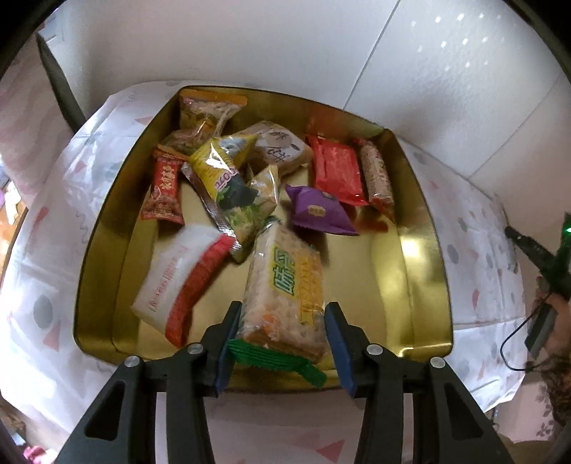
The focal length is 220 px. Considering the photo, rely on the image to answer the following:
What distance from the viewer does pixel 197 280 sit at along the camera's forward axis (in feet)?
0.460

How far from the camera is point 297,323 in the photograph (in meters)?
0.102

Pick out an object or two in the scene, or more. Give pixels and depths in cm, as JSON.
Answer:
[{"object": "red packet", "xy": [337, 171], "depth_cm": 22.4}, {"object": "green-ended cracker pack", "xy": [285, 296], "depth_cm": 10.9}, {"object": "gold tin box", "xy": [424, 250], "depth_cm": 18.8}, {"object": "purple packet", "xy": [319, 211], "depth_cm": 16.6}]

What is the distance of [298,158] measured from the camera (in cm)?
20.9

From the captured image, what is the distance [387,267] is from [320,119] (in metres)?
0.195

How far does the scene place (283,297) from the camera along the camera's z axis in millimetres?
107

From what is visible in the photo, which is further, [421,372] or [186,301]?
[186,301]

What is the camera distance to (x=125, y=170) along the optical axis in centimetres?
12.8

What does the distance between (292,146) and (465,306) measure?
0.999 feet

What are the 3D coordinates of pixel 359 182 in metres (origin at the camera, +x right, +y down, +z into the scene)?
(0.083, -0.073, 0.223)

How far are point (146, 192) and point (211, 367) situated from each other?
176 millimetres

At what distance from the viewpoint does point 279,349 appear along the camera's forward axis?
0.092 m

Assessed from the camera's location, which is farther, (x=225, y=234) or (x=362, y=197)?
(x=362, y=197)

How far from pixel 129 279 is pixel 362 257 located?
0.209 meters

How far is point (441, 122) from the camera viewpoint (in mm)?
297

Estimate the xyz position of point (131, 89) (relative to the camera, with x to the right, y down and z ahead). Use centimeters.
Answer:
(-26.8, -28.1, 23.7)

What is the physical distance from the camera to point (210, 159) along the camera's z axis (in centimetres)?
17.0

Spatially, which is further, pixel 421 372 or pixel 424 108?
pixel 424 108
